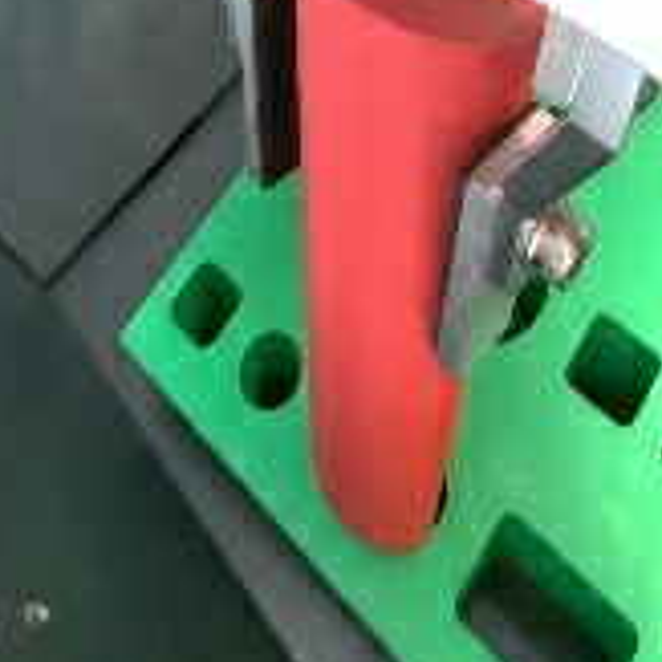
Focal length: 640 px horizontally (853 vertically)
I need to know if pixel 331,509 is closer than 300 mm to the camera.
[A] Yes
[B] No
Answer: A
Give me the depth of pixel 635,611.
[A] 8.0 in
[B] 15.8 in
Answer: A
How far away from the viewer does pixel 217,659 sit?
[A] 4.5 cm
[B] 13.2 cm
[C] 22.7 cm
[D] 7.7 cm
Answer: C
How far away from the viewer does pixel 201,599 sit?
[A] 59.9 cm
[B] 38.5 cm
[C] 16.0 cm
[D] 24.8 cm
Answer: D
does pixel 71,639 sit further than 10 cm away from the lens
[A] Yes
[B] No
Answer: A
